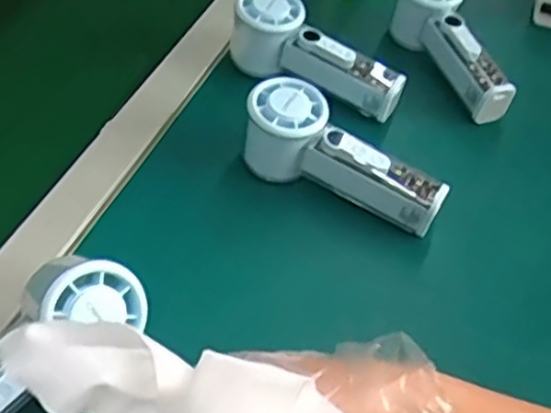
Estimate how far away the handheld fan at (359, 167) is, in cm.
51.7
